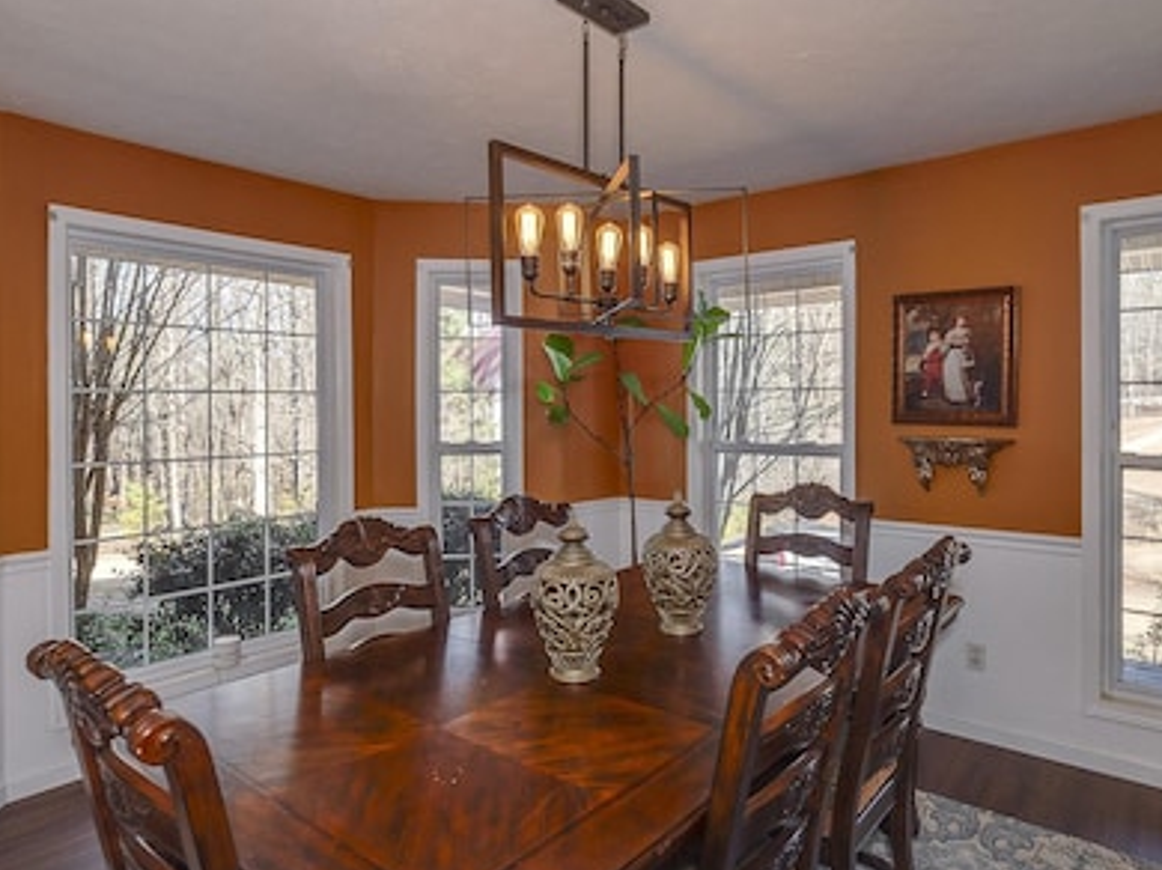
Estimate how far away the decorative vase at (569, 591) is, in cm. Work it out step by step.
Opposite edges: (587, 530), (548, 674)
True size: about 35.7 cm
Apparent size = sqrt((587 - 548)^2 + (674 - 530)^2) = 149 px
Focal length: about 790 px
Distance = focal length * true size / apparent size = 790 * 35.7 / 149 = 189.3 cm
